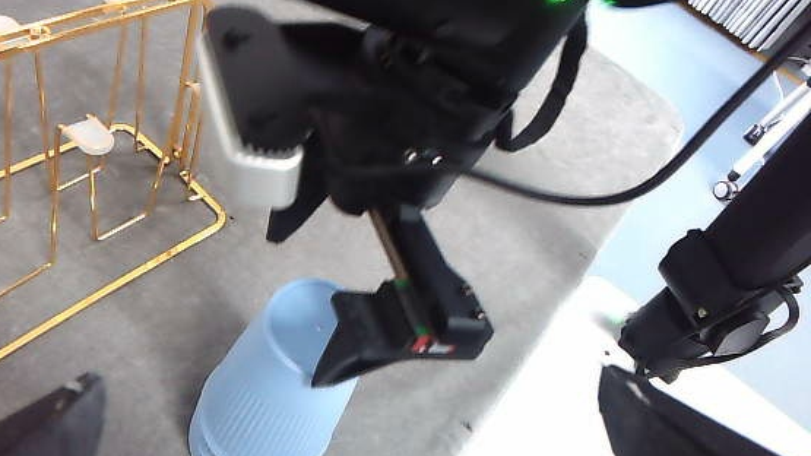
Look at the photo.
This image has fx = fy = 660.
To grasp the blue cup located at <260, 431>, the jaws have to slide left.
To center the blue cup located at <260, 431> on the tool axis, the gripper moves 5 cm to the left and 15 cm down.
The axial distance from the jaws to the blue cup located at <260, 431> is 18 cm.
